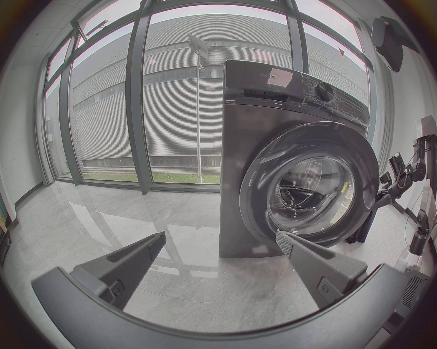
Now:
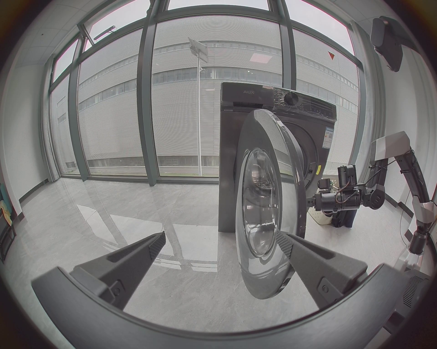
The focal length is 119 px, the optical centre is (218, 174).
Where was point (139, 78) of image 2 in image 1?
[128, 75]
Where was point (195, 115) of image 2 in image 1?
[194, 114]
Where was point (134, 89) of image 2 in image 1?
[124, 86]
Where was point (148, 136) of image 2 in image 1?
[139, 138]
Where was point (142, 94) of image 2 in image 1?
[131, 90]
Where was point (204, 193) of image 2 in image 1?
[202, 203]
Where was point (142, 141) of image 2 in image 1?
[132, 144]
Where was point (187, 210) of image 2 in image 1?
[183, 226]
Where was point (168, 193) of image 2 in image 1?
[162, 202]
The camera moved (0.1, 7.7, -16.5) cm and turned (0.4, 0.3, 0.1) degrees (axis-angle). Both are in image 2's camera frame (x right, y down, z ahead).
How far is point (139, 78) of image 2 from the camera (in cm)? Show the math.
In image 1: (128, 75)
Lens distortion: too large to triangulate
Estimated depth ~ 82.3 cm
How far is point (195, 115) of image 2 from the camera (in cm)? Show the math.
In image 1: (194, 114)
Lens distortion: too large to triangulate
Estimated depth ~ 111.5 cm
